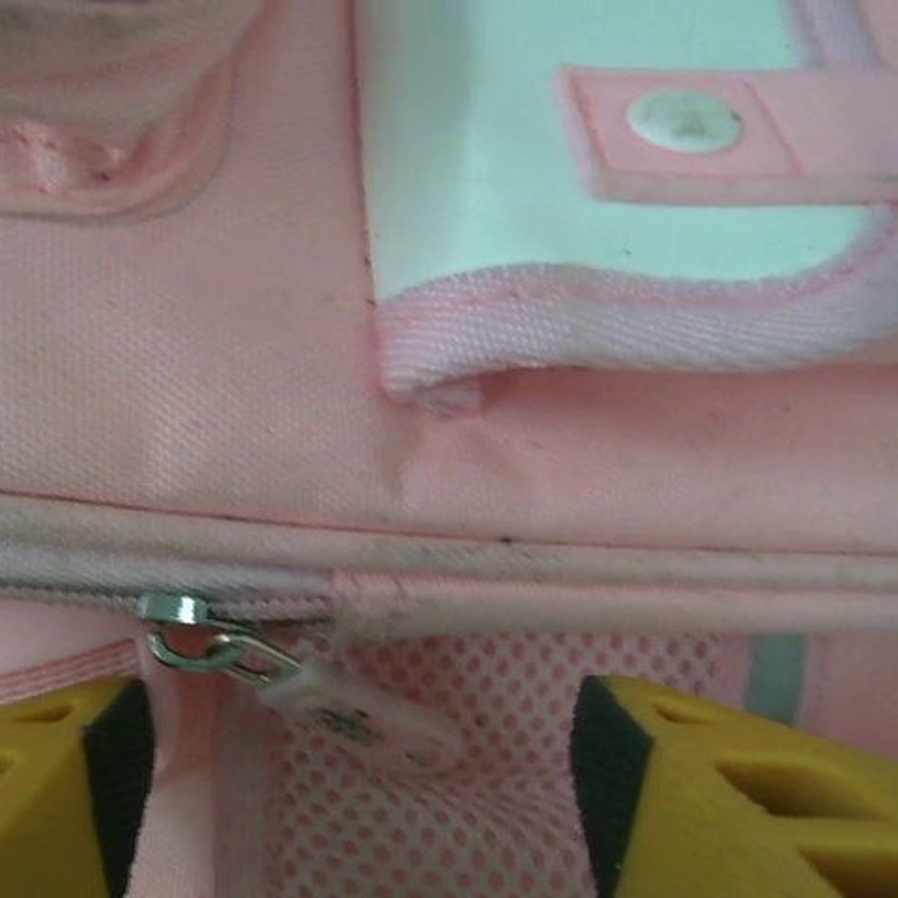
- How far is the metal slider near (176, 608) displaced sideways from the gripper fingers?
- left 1.0 inches
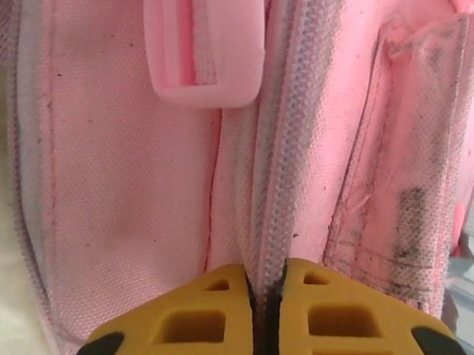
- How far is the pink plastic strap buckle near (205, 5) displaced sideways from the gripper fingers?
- left 0.4 inches
